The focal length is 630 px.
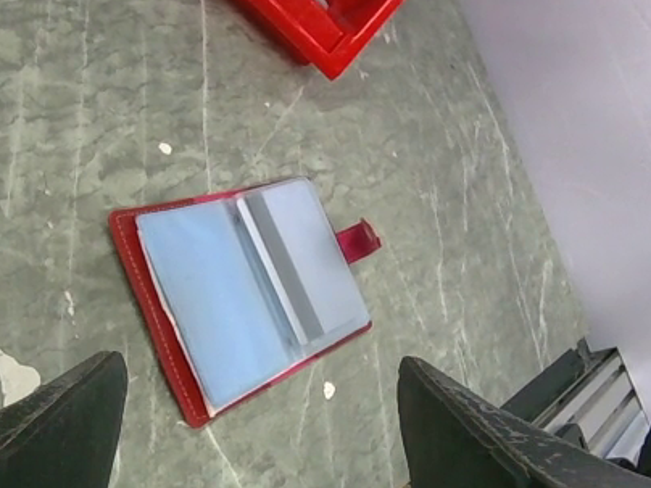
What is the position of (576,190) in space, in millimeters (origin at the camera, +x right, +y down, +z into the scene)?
(271, -56, 719)

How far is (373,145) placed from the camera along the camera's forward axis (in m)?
0.483

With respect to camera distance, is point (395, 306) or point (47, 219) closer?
point (47, 219)

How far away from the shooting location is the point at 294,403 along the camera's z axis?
33.1cm

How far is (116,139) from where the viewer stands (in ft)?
1.000

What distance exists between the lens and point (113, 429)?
0.431 ft

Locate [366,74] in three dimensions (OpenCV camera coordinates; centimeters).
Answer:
(3.1, -13.2, 51.4)

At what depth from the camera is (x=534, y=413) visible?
53.7 centimetres

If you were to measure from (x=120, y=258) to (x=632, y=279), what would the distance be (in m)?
0.595

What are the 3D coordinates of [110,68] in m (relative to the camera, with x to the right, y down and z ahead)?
(-0.109, -0.089, 0.317)

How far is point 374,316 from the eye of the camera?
41.1 centimetres

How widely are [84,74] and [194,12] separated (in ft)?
0.340

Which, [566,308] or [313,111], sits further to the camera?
[566,308]

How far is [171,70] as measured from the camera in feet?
1.149

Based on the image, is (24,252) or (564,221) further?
(564,221)

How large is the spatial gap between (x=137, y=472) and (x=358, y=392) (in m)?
0.156

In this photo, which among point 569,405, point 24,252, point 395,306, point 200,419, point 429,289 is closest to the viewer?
point 24,252

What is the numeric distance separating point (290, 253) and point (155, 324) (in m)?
0.099

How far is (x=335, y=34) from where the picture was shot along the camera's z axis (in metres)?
0.418

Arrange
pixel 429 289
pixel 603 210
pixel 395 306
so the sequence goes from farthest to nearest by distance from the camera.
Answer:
pixel 603 210
pixel 429 289
pixel 395 306

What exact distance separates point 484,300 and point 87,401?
454 mm

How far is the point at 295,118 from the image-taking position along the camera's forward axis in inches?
16.56

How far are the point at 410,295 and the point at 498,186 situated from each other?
0.756 ft
